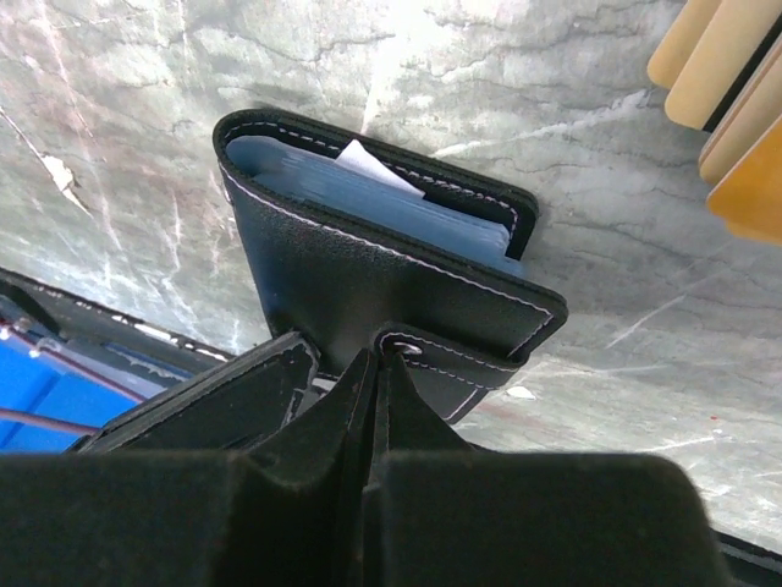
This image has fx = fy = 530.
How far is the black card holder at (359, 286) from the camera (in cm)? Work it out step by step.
Actual span ≈ 7.6 cm
Opposite edges: (238, 221), (556, 329)
Apparent span = √((556 - 238)² + (329 - 221)²) = 336 px
Depth = focal length · actual span / apparent span = 530 · 7.6 / 336 = 12.0 cm
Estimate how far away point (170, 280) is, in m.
0.228
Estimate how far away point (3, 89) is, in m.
0.152
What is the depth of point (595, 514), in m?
0.031
